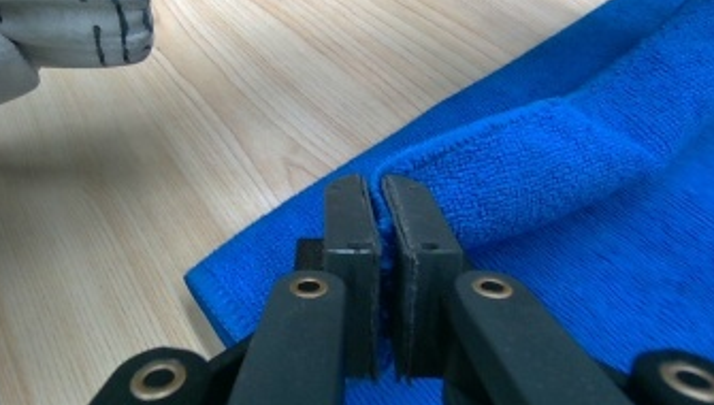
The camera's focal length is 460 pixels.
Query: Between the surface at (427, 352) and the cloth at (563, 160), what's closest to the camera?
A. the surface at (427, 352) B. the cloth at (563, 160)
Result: A
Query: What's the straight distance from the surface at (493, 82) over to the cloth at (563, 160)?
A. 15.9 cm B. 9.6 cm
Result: B
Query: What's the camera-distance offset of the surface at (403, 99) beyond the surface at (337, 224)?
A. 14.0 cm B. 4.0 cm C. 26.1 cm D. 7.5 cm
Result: A
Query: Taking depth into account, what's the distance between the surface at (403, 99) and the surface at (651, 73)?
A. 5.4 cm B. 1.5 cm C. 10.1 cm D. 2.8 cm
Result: C
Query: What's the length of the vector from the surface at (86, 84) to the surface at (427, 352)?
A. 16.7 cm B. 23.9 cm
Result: B
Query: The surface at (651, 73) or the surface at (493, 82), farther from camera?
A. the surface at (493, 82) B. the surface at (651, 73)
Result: A
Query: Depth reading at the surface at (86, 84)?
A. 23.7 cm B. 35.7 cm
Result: A
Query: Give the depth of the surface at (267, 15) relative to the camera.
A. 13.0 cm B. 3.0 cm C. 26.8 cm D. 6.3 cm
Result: C
